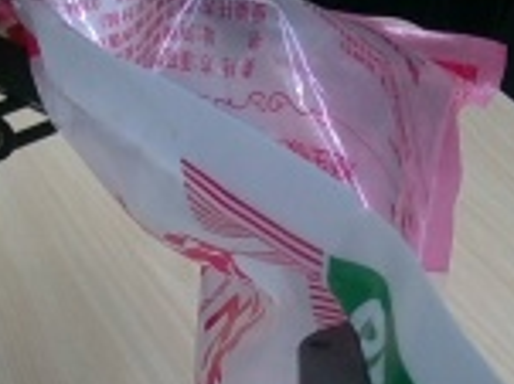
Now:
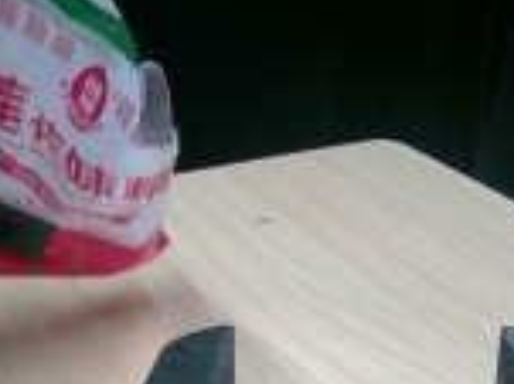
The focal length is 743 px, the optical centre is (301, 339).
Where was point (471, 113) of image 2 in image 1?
[485, 15]
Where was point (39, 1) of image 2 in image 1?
out of view
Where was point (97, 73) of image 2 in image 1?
out of view
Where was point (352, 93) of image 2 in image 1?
out of view
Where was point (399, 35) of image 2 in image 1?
out of view
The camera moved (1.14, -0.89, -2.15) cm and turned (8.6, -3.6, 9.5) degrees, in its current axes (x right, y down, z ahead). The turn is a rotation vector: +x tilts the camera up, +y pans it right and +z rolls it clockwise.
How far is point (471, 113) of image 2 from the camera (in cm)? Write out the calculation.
In image 1: (485, 15)
Lens distortion: small
Corrected for the turn = (485, 15) rotated by (-8.6, 3.6, -9.5) degrees = (478, 108)
Shift in x = 478 - 471 = 7 px, too small to triangulate
Depth by eye ~ 161.7 cm
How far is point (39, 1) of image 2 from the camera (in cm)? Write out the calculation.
In image 1: out of view, so can't triangulate
Depth by eye ~ 28.7 cm
